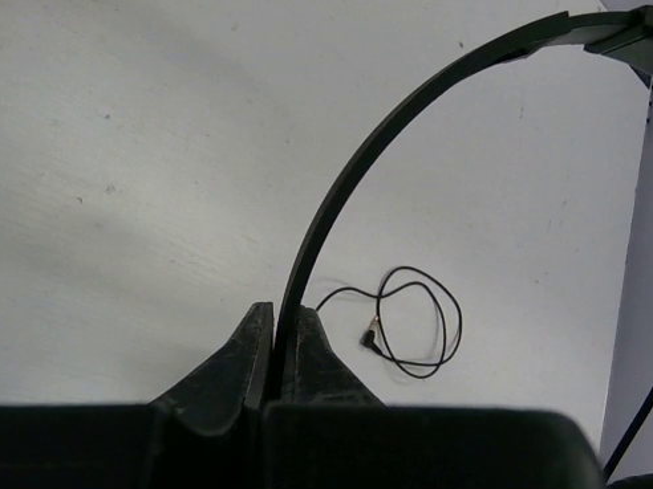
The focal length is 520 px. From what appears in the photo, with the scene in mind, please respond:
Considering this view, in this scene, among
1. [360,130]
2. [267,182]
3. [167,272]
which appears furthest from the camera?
[360,130]

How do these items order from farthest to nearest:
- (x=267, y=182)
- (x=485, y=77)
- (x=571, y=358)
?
(x=571, y=358) → (x=485, y=77) → (x=267, y=182)

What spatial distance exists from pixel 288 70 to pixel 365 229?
142 millimetres

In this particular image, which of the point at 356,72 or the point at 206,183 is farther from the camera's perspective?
the point at 356,72

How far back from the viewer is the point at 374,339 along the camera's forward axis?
444mm

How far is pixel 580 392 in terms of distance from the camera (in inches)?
24.96

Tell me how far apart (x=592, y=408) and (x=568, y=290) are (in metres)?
0.157

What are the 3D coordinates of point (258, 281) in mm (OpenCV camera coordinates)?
(-50, 27, 381)

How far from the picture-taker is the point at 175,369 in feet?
1.118

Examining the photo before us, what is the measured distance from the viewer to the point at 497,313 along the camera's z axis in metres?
0.545

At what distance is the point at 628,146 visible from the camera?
73.1cm

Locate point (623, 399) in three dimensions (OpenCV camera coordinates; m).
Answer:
(0.402, 0.211, 0.710)

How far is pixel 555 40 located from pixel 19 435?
0.120 meters

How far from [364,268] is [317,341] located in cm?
33.2

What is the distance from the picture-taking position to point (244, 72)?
382 millimetres

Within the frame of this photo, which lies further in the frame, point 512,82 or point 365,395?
point 512,82

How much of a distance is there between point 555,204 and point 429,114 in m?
0.222

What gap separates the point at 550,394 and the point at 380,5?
45.3 cm

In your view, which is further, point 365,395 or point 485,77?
point 485,77

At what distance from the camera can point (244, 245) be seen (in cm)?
37.6

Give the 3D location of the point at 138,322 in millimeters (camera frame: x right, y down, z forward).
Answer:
(-121, 50, 328)

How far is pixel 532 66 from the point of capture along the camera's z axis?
600mm

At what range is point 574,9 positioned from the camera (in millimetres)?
658
